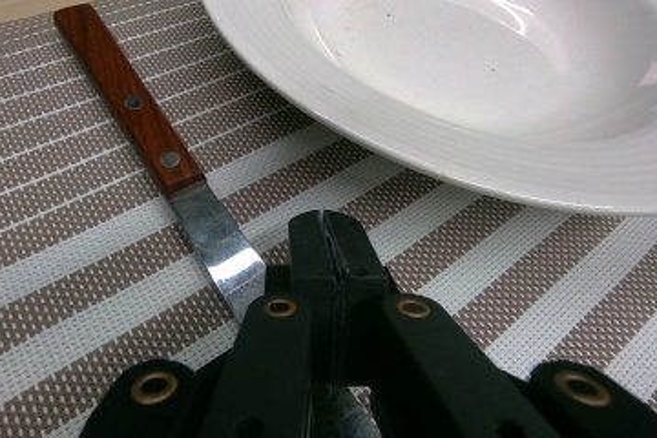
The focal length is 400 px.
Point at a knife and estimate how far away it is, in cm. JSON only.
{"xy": [230, 260], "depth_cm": 11.0}
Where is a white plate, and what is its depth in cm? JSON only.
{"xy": [502, 93], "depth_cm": 15.1}
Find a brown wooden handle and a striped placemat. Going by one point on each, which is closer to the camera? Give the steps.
Brown wooden handle: pixel (139, 115), depth ≈ 12.6 cm
Striped placemat: pixel (57, 291), depth ≈ 10.3 cm
Comparison: 10.3 < 12.6
Closer to the camera: striped placemat
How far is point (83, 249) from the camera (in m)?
0.110
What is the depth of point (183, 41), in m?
0.161
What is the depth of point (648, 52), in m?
0.151
